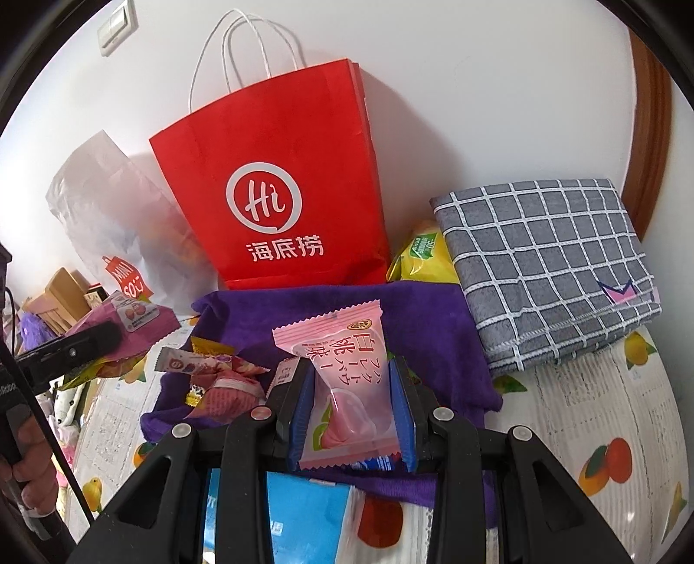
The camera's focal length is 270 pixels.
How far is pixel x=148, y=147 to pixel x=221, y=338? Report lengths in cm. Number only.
33.1
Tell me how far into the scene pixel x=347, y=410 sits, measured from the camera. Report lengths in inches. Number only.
3.9
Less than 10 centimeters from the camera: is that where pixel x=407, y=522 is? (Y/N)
N
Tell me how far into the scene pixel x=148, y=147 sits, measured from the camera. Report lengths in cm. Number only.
28.2
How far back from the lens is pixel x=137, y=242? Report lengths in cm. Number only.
25.7
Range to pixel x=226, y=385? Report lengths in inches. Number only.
8.1
